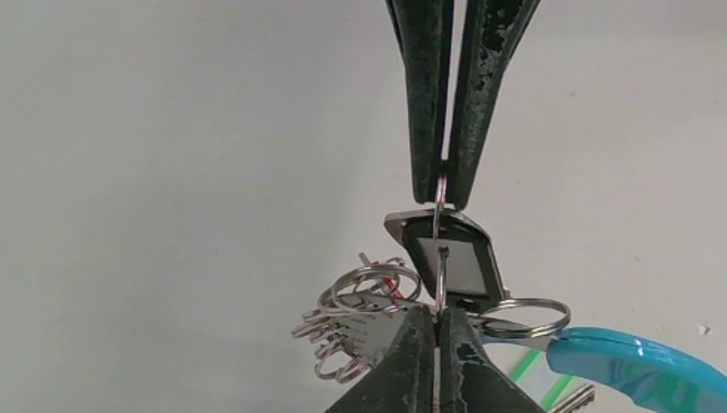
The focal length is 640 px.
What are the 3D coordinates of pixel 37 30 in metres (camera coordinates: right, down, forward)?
(-0.252, -0.136, 0.546)

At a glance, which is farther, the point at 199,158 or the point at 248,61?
the point at 248,61

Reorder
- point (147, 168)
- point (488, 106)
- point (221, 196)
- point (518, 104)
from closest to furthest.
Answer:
point (488, 106), point (518, 104), point (221, 196), point (147, 168)

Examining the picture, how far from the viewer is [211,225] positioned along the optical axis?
0.39 meters

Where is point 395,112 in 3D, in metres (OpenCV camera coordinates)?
(0.021, -0.057, 0.394)

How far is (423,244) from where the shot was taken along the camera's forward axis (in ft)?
0.46

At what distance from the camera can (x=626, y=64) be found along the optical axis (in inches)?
14.20

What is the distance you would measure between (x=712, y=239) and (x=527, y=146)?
0.361 ft

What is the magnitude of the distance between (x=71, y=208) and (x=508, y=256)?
0.920 ft

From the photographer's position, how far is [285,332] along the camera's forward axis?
1.109ft

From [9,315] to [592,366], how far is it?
14.52 inches

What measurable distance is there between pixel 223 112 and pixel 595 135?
23.8 centimetres

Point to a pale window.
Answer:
(459,262)

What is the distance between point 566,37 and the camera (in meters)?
0.39

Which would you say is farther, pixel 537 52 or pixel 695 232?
pixel 537 52

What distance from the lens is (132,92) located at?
1.553ft

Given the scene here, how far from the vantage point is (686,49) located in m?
0.35

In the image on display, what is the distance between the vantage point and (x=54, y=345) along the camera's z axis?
1.246ft
